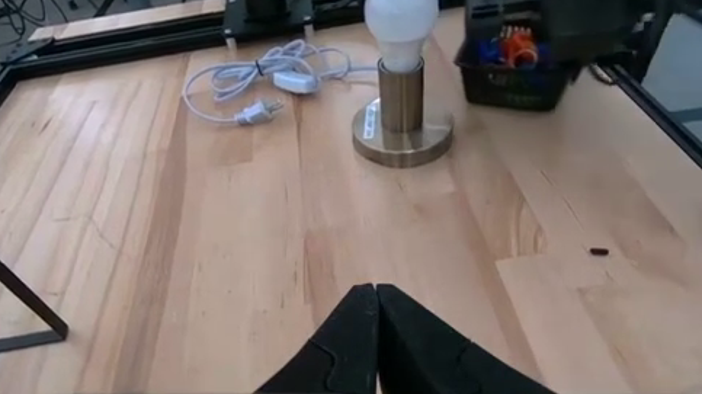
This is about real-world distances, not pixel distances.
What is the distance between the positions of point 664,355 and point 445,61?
392 mm

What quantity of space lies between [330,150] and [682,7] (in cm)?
30.2

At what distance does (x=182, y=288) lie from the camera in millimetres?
362

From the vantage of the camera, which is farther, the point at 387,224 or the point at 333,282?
the point at 387,224

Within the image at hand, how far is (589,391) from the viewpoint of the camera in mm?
276

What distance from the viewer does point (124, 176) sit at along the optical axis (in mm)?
472

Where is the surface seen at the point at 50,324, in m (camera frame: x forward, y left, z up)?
(0.328, 0.220, -0.093)

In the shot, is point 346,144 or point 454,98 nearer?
point 346,144

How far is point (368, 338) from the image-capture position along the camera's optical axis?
76 mm

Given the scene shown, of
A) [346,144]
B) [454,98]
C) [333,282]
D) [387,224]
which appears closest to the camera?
[333,282]

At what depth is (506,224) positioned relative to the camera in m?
0.378

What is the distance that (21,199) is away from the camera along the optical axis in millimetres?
464

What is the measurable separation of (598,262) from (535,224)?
0.173 feet

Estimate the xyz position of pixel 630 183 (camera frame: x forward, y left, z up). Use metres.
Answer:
(0.398, -0.231, 0.010)

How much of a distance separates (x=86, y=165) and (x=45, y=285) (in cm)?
16.1

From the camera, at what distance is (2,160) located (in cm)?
51.9

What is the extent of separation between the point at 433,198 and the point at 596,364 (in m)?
0.176

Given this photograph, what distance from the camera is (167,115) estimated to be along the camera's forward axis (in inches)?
21.64

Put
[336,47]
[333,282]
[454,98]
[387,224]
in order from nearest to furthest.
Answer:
1. [333,282]
2. [387,224]
3. [454,98]
4. [336,47]

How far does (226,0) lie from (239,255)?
1.708 ft

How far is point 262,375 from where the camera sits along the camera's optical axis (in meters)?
0.302

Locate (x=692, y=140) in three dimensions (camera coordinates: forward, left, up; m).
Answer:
(0.429, -0.303, 0.050)

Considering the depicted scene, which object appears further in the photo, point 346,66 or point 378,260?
point 346,66
